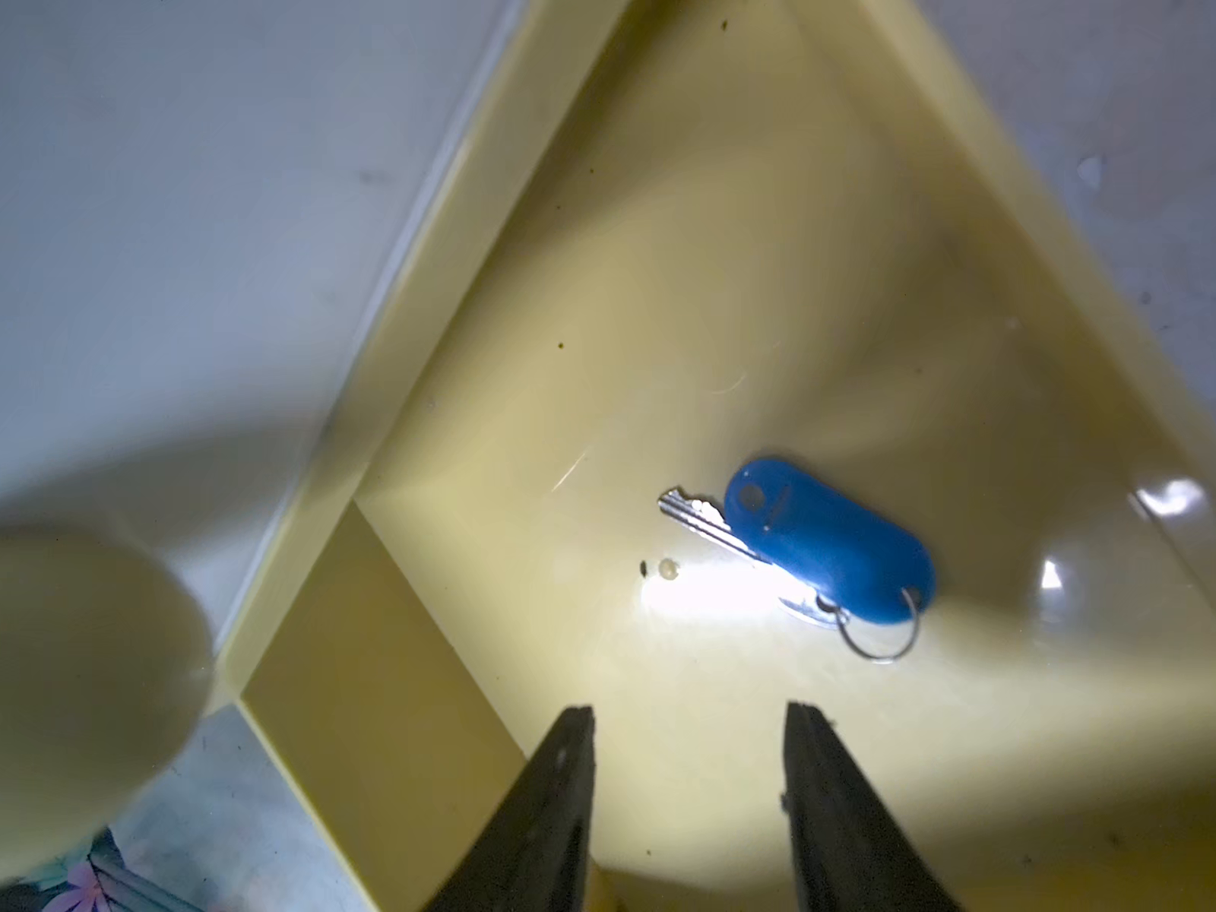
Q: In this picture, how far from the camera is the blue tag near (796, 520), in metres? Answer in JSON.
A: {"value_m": 0.114}
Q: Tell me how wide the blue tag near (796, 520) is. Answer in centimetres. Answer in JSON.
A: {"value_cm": 2.0}
